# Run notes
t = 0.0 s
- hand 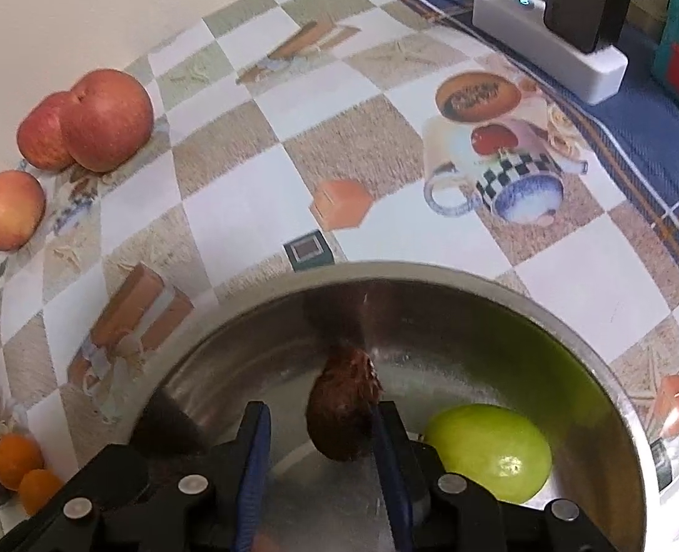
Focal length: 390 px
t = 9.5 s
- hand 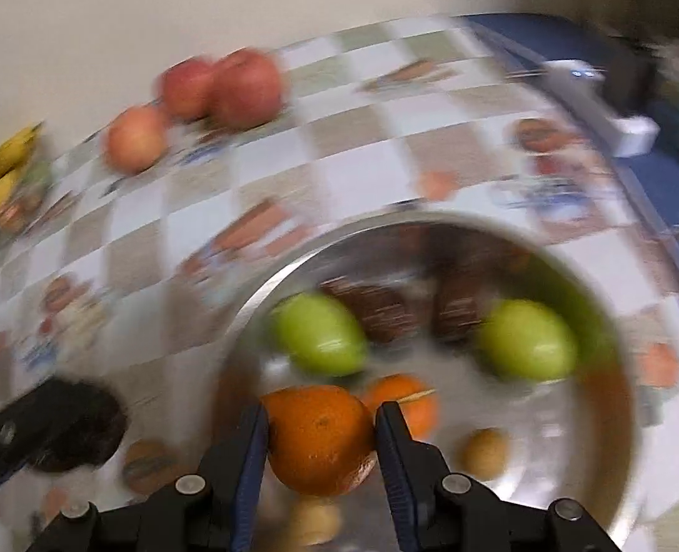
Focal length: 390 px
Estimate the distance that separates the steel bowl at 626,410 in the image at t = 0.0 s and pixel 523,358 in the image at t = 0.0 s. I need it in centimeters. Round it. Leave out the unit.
5
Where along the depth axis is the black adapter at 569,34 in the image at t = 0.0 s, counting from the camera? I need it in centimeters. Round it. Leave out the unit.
17
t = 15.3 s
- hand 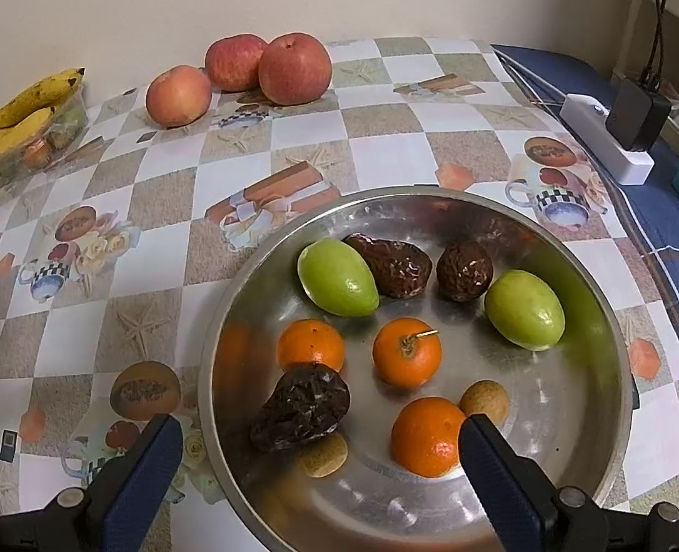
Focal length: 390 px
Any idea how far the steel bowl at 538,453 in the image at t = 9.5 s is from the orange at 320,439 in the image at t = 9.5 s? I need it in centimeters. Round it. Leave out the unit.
13
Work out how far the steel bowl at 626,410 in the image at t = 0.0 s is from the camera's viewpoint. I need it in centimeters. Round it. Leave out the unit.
10
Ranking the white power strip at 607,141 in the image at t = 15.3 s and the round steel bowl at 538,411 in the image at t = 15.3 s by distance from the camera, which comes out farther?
white power strip
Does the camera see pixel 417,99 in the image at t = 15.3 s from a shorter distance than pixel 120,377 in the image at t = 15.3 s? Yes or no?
No.
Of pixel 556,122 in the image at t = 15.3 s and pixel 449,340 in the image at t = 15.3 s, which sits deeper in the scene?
pixel 556,122 in the image at t = 15.3 s
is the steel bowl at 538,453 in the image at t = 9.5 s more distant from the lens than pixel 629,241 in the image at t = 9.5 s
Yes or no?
No.
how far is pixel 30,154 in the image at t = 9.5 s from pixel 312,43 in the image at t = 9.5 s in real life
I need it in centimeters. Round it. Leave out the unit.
38
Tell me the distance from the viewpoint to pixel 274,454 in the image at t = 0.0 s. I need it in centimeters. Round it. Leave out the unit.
15
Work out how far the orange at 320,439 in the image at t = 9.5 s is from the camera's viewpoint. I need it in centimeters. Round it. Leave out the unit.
11
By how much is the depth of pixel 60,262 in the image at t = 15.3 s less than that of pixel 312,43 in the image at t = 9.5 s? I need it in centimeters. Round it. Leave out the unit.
13
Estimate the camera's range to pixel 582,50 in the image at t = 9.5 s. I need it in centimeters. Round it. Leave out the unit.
35
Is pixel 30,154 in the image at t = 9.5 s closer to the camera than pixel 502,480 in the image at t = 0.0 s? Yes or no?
No.
